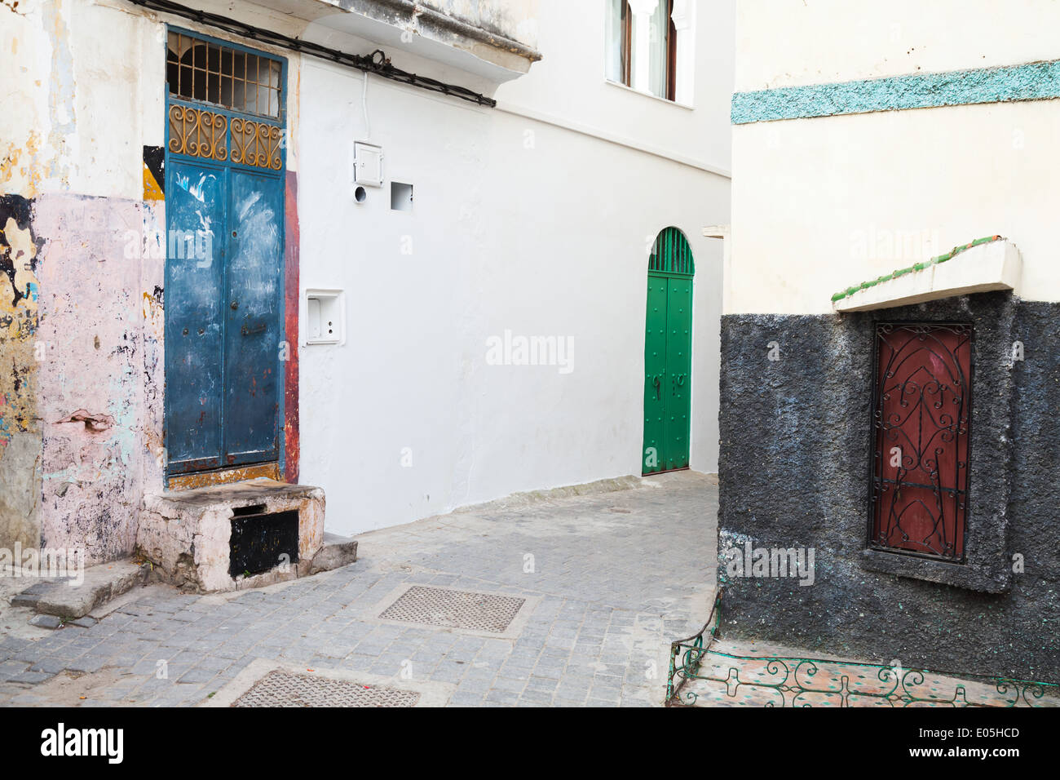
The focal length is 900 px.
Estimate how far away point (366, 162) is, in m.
7.734
